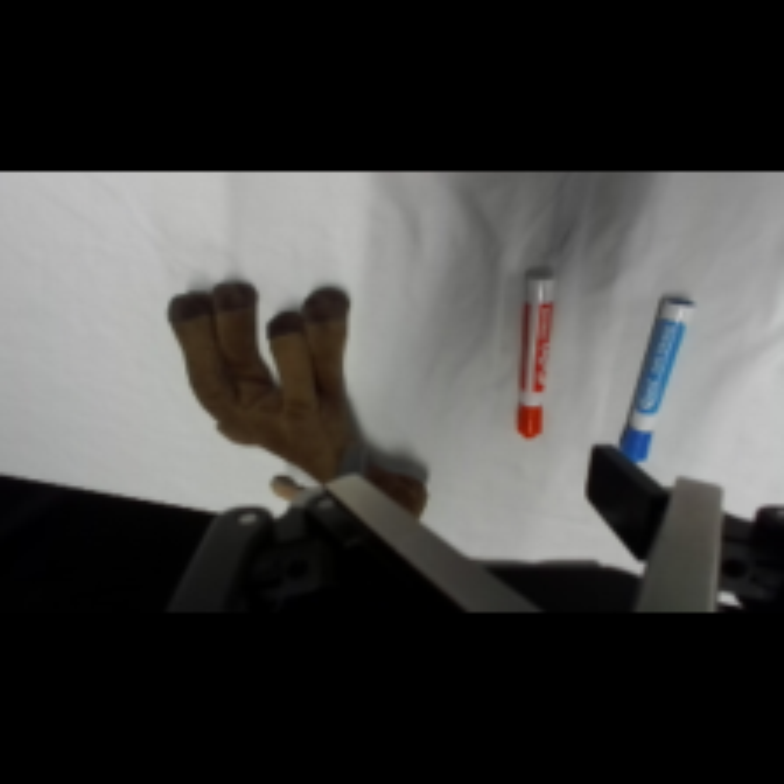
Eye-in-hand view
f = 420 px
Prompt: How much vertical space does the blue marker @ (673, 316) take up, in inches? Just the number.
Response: 0.6

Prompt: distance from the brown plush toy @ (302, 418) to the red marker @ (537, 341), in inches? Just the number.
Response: 7.0

